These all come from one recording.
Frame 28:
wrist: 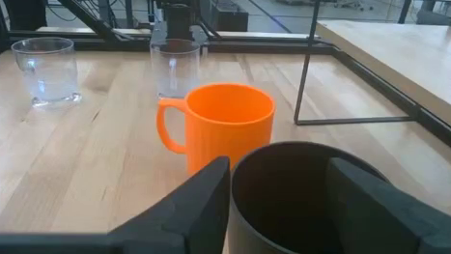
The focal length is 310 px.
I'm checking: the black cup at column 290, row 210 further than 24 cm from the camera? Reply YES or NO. NO
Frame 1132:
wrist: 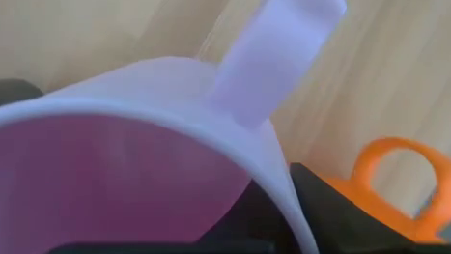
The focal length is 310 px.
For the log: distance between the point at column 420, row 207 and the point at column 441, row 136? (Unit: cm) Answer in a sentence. It comes to 5.2 cm.
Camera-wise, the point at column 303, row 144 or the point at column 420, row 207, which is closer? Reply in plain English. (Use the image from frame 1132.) The point at column 303, row 144, by the look of it.
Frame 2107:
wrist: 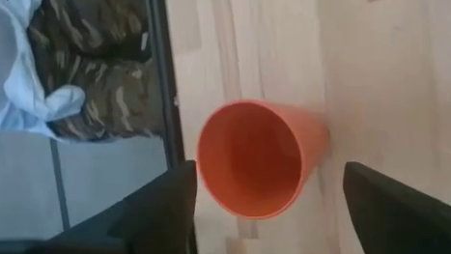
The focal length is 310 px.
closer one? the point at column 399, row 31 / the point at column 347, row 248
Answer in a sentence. The point at column 399, row 31 is closer.
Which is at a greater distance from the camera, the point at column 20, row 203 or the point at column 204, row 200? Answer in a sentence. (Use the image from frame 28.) The point at column 20, row 203 is further away.
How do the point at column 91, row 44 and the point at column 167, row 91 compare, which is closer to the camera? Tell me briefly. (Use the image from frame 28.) Going with the point at column 167, row 91.
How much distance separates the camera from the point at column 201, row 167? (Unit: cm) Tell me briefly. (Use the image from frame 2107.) Approximately 23.1 cm.
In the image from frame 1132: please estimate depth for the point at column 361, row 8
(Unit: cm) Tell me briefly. Approximately 16.7 cm.
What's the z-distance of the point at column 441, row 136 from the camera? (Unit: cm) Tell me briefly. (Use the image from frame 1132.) 19.7 cm or so.
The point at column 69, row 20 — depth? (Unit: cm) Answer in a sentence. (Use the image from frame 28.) The depth is 76.7 cm.
